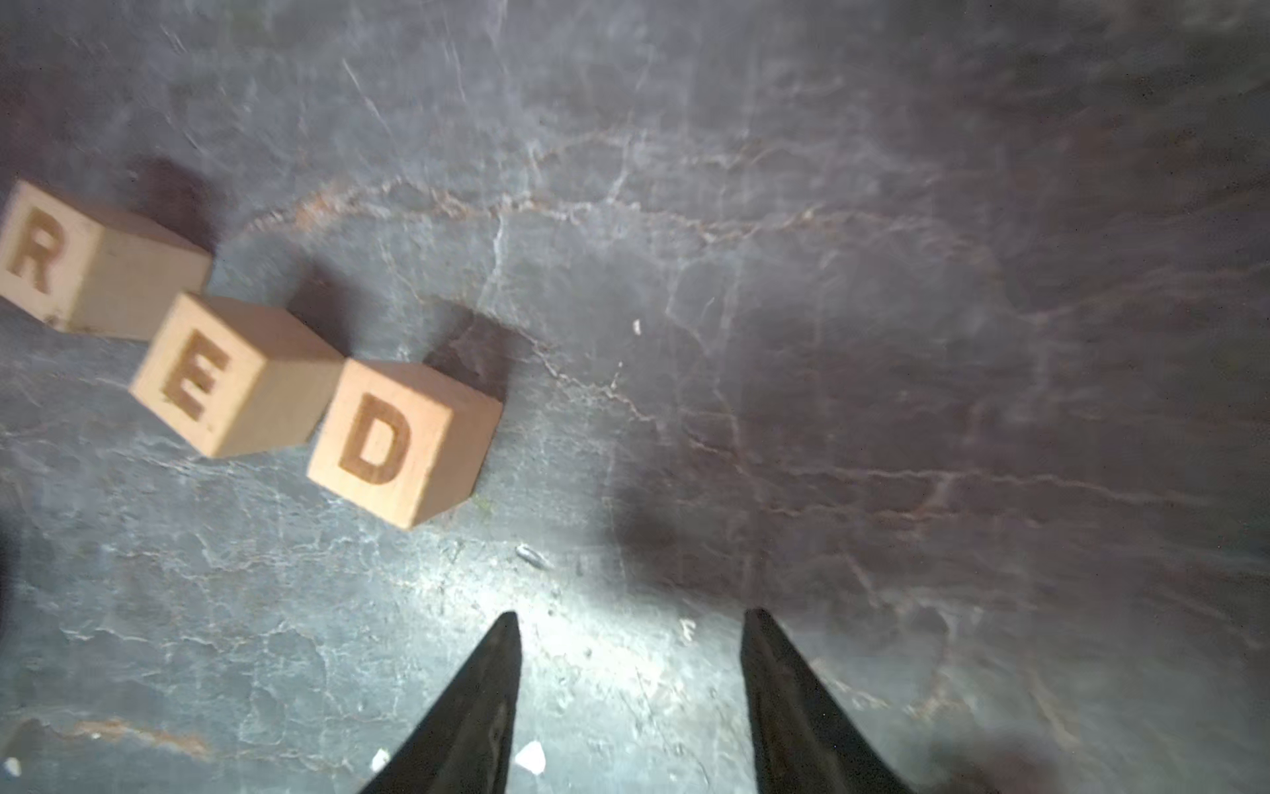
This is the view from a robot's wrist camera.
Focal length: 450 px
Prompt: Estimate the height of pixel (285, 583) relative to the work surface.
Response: 0 mm

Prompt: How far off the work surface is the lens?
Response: 126 mm

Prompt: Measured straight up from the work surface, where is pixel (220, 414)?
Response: 28 mm

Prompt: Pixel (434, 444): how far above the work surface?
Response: 29 mm

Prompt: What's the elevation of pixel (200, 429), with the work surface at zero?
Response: 28 mm

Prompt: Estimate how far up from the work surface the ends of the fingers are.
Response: 32 mm

